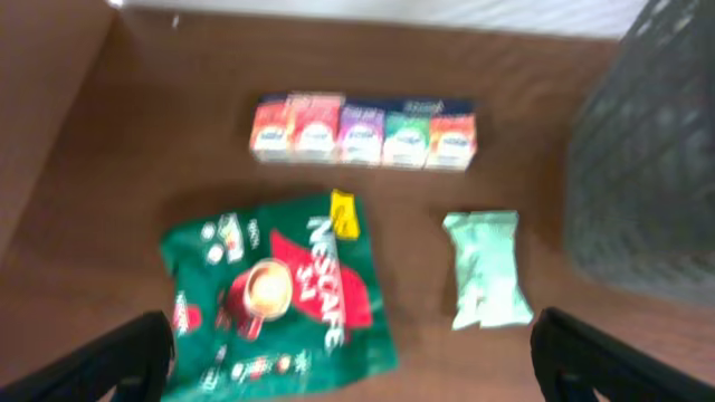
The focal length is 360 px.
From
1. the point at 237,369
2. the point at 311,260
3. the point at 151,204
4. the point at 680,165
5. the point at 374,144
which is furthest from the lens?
the point at 151,204

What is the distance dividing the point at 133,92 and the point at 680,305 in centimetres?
75.7

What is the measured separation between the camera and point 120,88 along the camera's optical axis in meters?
0.544

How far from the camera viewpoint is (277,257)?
0.369m

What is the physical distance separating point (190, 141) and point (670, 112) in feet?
1.693

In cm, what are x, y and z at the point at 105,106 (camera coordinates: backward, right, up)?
(-53.4, -37.5, 14.2)

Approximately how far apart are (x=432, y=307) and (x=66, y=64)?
61.0 cm

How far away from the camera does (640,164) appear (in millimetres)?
267

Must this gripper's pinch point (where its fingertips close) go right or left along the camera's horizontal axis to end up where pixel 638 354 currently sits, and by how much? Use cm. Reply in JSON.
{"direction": "right", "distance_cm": 5.6}

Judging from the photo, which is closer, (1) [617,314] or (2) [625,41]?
(2) [625,41]

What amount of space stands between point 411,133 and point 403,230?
0.116 metres

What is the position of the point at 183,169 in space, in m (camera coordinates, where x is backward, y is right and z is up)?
(-0.490, -0.236, 0.044)

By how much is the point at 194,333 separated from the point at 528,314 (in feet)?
1.142

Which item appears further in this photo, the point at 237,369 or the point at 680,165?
the point at 237,369

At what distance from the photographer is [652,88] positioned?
264mm

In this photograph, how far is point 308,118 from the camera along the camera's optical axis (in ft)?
1.422

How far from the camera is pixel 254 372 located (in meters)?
0.327

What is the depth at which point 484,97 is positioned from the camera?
0.494 meters

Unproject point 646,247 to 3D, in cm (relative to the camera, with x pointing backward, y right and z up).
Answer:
(-25.6, 20.6, -3.2)

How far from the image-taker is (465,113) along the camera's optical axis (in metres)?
0.427

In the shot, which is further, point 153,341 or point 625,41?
point 625,41

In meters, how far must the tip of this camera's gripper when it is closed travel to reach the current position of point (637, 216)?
0.261

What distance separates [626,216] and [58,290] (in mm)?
608

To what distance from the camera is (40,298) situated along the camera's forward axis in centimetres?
44.4

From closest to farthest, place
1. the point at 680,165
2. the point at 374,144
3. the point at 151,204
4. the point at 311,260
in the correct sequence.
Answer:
the point at 680,165
the point at 311,260
the point at 374,144
the point at 151,204

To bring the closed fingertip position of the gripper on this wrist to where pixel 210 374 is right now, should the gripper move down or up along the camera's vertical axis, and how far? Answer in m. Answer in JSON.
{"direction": "down", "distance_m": 0.124}

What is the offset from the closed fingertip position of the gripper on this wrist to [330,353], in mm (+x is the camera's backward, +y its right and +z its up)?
(-246, -25, -109)
